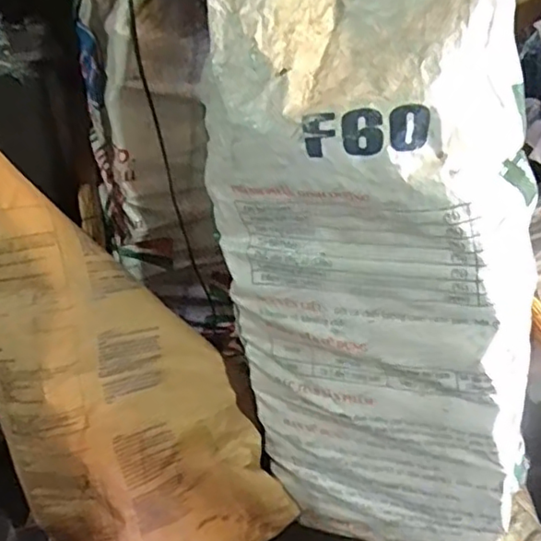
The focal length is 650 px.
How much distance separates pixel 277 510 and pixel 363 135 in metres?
0.647

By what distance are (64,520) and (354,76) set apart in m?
0.744

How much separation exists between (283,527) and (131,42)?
773 millimetres

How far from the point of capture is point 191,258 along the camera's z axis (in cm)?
114.0

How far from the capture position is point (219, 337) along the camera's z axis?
128.9cm

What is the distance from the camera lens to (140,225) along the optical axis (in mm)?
1067

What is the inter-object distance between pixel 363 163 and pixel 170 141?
0.415 m

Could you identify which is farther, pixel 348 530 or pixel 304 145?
pixel 348 530

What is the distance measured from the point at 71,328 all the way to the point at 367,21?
1.846ft

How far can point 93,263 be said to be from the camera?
0.944 m

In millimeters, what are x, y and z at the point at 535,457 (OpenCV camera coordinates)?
(451, 319, 1091)

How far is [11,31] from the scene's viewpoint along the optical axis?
1.136 metres

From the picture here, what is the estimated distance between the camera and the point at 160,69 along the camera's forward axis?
3.117 ft

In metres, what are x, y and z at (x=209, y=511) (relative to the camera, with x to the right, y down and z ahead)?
(-0.092, 0.368, 0.999)

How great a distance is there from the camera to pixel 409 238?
0.725 m

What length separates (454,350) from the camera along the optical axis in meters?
0.773

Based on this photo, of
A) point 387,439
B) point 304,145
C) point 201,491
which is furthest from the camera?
point 201,491

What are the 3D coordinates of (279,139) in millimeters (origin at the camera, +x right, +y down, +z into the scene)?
(10, -144, 709)

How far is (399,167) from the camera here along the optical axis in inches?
26.45

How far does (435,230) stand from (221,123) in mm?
280

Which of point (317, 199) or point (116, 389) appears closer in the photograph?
point (317, 199)

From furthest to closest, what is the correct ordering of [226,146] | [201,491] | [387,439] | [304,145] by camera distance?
[201,491], [387,439], [226,146], [304,145]

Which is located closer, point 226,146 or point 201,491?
point 226,146
